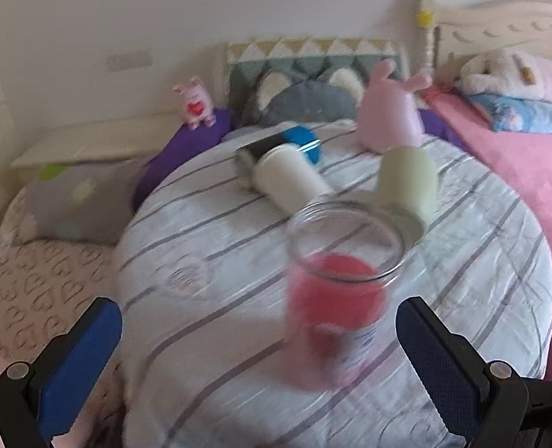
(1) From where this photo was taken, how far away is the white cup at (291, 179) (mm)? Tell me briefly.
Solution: Maybe 376 millimeters.
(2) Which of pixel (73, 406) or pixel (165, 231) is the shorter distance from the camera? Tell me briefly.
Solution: That would be pixel (73, 406).
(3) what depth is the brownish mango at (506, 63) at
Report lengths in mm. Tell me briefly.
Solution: This photo doesn't show any brownish mango.
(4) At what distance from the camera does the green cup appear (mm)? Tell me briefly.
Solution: Maybe 337 millimeters.
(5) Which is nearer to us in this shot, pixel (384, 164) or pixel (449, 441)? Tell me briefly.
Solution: Should be pixel (449, 441).
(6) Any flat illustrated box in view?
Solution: no
